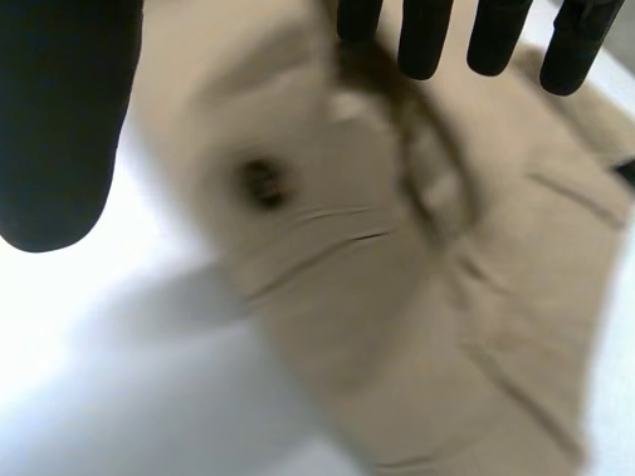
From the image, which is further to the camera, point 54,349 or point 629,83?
point 629,83

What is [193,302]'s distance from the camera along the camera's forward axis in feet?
0.810

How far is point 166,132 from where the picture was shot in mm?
271

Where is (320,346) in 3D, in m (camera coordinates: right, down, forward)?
(0.001, 0.053, 0.246)

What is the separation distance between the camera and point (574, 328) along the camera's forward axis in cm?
29.7

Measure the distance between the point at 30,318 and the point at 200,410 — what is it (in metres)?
0.085

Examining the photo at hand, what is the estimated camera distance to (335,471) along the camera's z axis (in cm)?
23.1

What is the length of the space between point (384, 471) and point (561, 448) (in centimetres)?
9.8

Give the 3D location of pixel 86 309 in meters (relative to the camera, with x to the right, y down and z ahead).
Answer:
(-0.106, 0.033, 0.234)

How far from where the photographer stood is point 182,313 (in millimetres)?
244

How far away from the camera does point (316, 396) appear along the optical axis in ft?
0.793

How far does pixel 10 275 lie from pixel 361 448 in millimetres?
180

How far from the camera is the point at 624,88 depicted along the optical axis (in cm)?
53.0

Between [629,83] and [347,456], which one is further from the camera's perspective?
[629,83]

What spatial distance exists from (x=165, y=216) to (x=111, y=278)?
41 millimetres

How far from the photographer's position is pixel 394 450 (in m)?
0.235

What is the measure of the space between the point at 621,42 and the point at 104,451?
0.666 metres

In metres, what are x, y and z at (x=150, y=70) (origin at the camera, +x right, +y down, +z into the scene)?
(-0.093, -0.093, 0.275)

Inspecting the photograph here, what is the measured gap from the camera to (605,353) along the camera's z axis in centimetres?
29.5
